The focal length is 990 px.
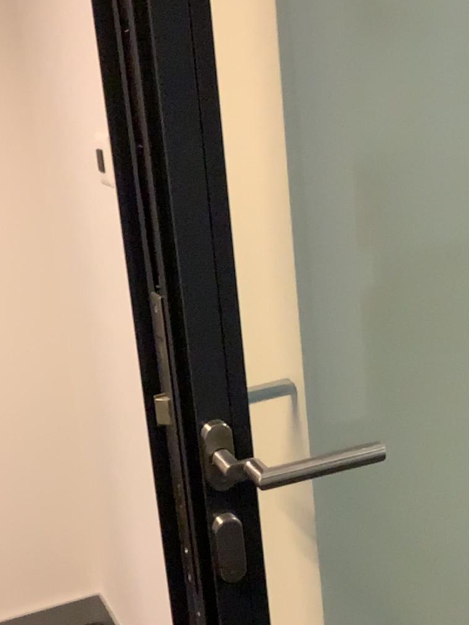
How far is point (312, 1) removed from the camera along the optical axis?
1028 millimetres

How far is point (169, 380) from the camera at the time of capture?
3.11ft

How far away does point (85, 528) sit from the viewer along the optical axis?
2563 millimetres

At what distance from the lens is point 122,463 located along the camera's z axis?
2.01 meters

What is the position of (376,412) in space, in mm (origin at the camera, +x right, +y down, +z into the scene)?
(167, 118, 1171)

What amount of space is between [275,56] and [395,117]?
0.15 meters

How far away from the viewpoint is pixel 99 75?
0.93m

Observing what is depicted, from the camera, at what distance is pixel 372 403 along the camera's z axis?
1.17 m

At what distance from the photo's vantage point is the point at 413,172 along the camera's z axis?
1.12 metres

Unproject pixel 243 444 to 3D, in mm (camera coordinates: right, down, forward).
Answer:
(8, 129, 960)

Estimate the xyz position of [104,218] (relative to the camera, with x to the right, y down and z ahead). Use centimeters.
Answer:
(-26, -19, 200)

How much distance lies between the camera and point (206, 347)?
3.09ft

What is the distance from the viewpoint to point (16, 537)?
254 centimetres
